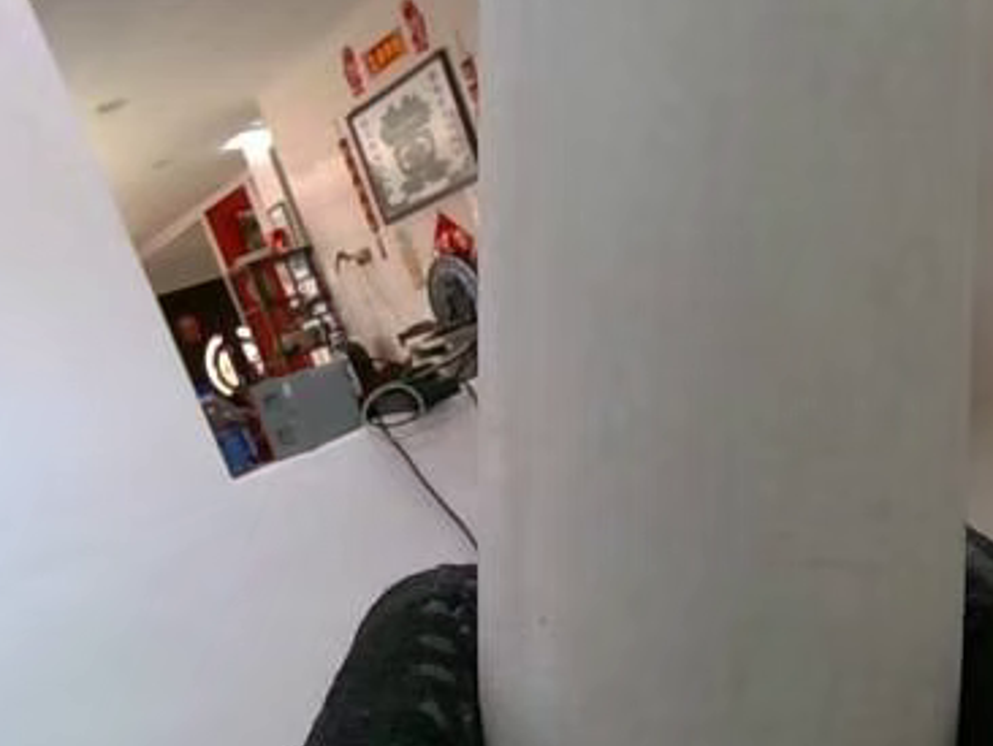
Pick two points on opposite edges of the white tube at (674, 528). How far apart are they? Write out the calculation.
Actual size ≈ 2.9 cm
Endpoints: (489, 528), (959, 528)
Size in pixels = 959 − 489 = 470 px
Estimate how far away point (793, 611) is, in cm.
6.2
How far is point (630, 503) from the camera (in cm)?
6.2
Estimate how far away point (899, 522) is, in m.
0.064
